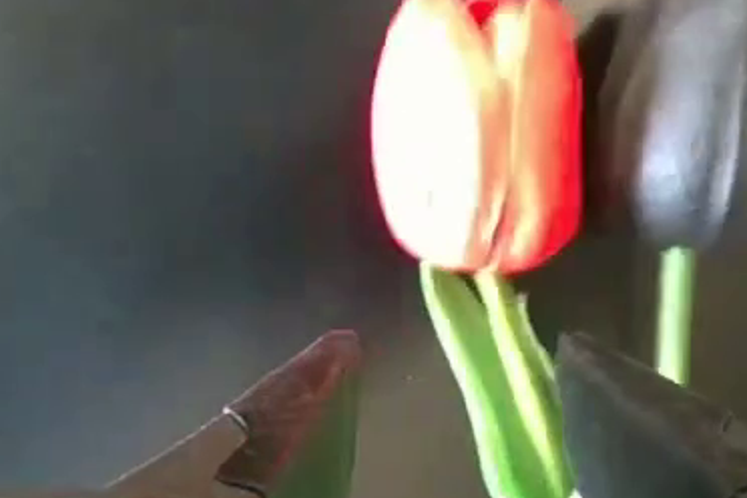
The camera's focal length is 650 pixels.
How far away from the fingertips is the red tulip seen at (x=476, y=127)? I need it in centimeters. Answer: roughly 4.0 cm
